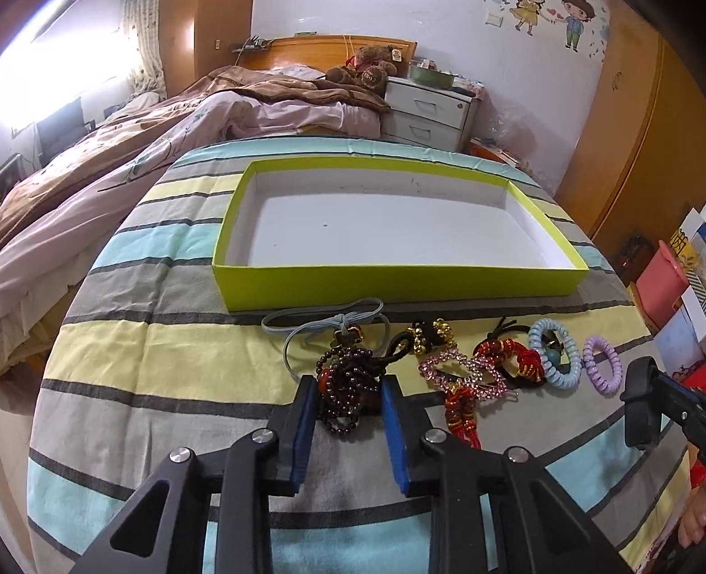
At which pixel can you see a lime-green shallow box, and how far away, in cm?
(390, 280), 14.6 cm

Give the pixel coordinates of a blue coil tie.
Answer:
(555,357)

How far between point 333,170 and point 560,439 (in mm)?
277

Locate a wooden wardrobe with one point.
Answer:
(638, 145)

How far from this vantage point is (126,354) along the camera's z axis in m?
0.12

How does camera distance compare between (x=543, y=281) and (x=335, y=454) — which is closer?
(x=335, y=454)

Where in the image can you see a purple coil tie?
(603,363)

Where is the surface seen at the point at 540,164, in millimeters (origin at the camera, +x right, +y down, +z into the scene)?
(1097, -753, 1244)

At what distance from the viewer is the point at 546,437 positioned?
0.11 meters

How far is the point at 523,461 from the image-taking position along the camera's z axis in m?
0.06

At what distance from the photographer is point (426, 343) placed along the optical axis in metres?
0.14

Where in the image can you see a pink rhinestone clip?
(462,370)

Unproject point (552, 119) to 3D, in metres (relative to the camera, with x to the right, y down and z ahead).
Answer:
(1.107, -0.973, 1.039)

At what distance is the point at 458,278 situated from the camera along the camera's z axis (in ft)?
0.50

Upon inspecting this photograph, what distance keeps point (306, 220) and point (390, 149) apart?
22.2 cm

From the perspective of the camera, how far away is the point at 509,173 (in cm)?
38.6

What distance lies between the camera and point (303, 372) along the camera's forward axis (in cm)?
12.9

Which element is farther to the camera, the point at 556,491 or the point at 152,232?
the point at 152,232

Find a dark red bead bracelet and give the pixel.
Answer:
(349, 388)

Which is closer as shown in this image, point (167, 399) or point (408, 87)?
point (167, 399)

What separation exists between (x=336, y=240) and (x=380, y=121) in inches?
49.53

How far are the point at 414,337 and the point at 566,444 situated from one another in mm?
119

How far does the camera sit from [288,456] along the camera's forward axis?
0.222 ft
